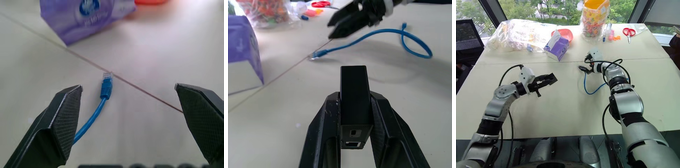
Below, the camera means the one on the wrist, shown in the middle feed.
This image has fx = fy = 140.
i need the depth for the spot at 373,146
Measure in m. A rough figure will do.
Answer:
0.08 m
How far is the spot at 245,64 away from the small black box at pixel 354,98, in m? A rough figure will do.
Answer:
0.18 m
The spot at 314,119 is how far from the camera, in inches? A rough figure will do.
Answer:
3 in
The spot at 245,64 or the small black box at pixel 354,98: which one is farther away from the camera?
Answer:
The spot at 245,64
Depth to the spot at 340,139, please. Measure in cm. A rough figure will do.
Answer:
6 cm
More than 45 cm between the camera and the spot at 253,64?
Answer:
No
